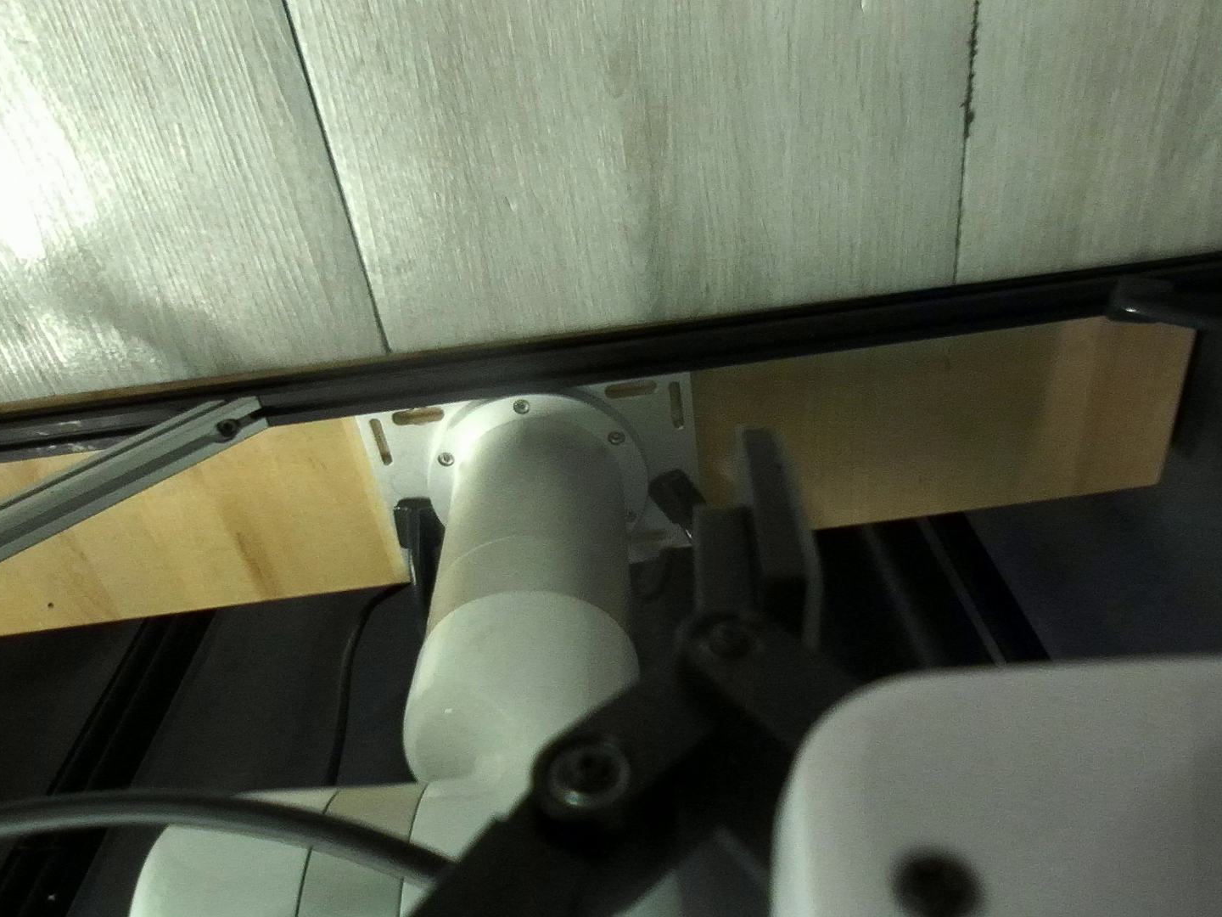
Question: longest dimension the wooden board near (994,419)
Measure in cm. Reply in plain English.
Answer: The length of the wooden board near (994,419) is about 29 cm.

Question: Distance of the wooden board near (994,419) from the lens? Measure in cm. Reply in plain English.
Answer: The distance from the camera to the wooden board near (994,419) comes out to 54 cm.

